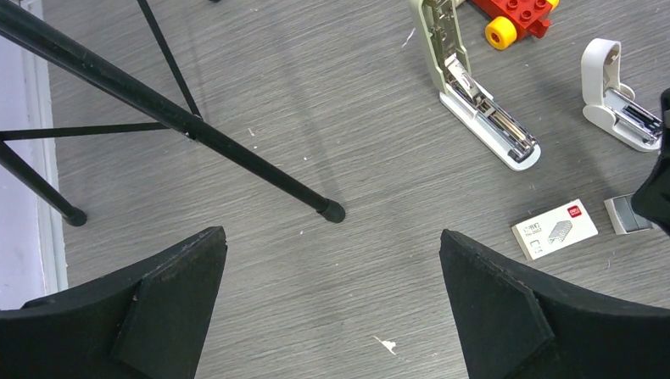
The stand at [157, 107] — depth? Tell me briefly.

The range from the camera to the stand at [157, 107] is 21.2 centimeters.

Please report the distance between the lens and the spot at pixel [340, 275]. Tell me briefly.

The camera is separated from the spot at pixel [340, 275] by 33.6 centimeters.

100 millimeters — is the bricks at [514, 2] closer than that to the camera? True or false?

false

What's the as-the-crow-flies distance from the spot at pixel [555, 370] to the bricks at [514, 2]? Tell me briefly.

The distance separating the spot at pixel [555, 370] and the bricks at [514, 2] is roughly 34.2 centimeters.

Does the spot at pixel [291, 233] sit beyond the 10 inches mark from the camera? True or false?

true

